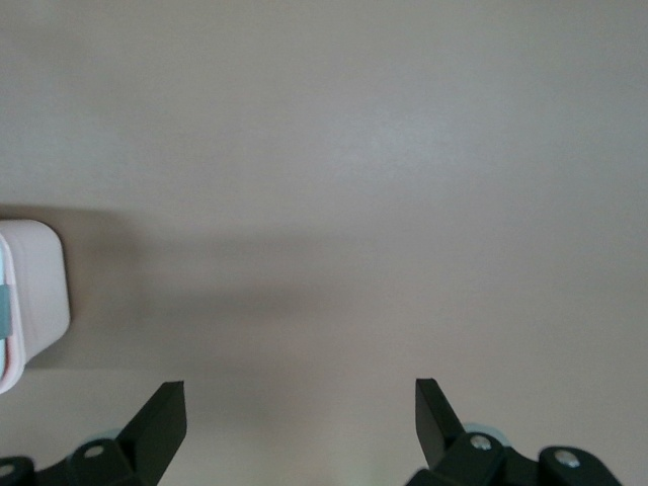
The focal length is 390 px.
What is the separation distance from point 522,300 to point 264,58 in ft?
1.693

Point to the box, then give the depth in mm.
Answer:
(31,300), 498 mm

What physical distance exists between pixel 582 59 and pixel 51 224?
799 mm

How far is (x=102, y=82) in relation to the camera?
0.552m

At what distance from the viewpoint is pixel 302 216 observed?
1.892 ft

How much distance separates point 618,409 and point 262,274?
0.599 m

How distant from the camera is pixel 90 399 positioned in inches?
24.99

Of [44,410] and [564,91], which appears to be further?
[44,410]

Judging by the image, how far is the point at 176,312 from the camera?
1.990 feet

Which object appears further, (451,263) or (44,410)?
(44,410)

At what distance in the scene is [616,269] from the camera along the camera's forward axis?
1.895 feet

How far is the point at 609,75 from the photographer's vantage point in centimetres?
53.2

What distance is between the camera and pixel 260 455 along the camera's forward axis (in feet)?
2.115

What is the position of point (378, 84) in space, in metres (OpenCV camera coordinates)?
(0.072, -0.222, 0.542)

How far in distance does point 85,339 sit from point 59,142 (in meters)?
0.305

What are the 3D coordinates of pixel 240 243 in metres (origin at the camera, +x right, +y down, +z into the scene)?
(-0.129, -0.002, 0.586)

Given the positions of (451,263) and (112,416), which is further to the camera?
(112,416)

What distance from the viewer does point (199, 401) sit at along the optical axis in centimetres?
63.0
